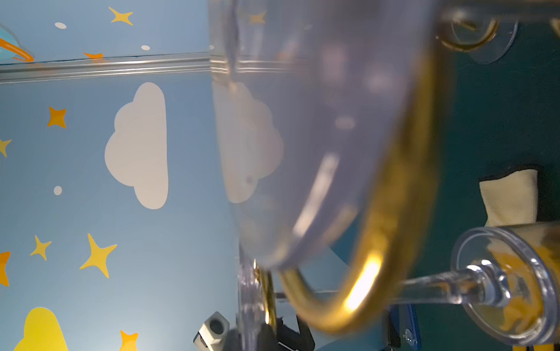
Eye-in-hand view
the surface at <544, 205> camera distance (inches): 14.2
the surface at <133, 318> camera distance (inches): 26.7
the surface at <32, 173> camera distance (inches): 26.1
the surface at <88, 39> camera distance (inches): 24.3
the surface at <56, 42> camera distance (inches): 23.8
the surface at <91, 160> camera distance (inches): 27.3
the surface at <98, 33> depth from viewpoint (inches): 23.7
